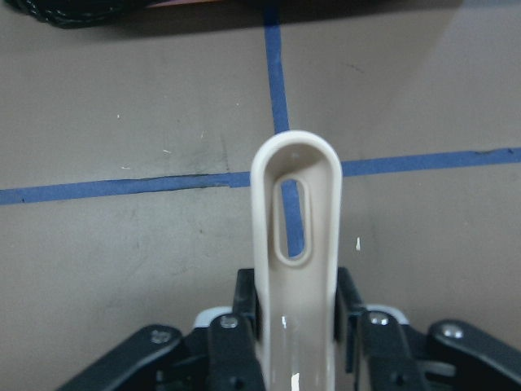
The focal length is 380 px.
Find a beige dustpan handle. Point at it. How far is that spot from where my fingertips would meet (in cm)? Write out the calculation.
Where the fingertips would meet: at (294, 286), depth ≈ 15.9 cm
Beige dustpan handle: at (295, 287), depth ≈ 15.7 cm
Forward = object depth - fingertip depth = 15.7 - 15.9 = -0.2 cm
Right of the fingertips ≈ 0.1 cm
Down from the fingertips ≈ 0.0 cm
Distance = √(forward² + right² + down²) = √((-0.2)² + 0.1² + 0.0²) = 0.2 cm
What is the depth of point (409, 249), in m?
0.235
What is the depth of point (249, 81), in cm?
25.5
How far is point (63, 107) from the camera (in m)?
0.254
